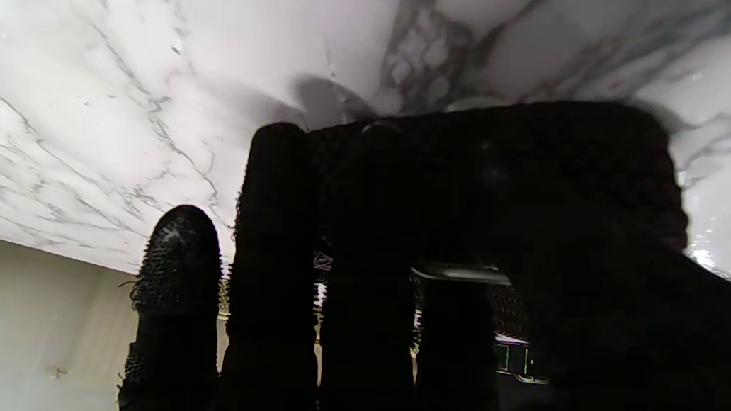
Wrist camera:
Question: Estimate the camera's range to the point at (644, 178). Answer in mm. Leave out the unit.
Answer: 95

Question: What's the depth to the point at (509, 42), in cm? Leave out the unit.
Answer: 8.5

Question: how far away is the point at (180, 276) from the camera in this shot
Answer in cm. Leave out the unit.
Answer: 10.1

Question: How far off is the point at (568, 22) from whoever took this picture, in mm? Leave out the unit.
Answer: 79

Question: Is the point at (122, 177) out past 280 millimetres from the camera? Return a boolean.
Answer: False

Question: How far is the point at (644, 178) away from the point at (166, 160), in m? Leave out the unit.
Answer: 0.163

